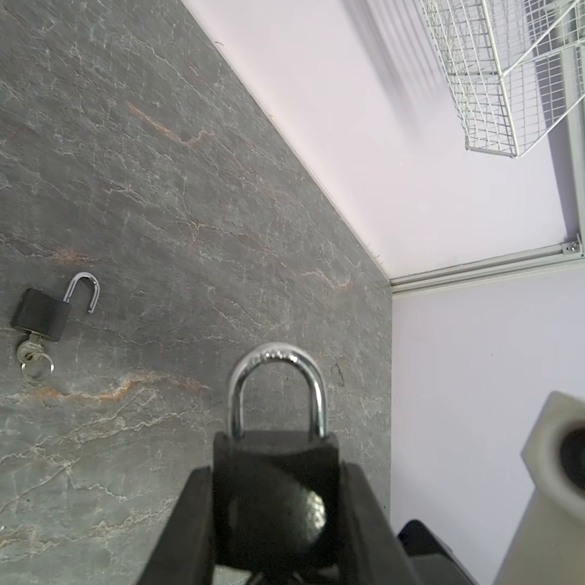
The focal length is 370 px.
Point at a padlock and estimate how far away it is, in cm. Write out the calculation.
Position in the image: (274, 469)
Edge pixels: (213, 458), (338, 460)
Size in the image = sqrt((338 - 213)^2 + (460 - 458)^2) = 125 px
Real size: about 3.1 cm
Depth = focal length * real size / size in the image = 370 * 3.1 / 125 = 9.2 cm
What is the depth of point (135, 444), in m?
0.320
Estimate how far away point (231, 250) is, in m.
0.463
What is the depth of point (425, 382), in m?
0.787
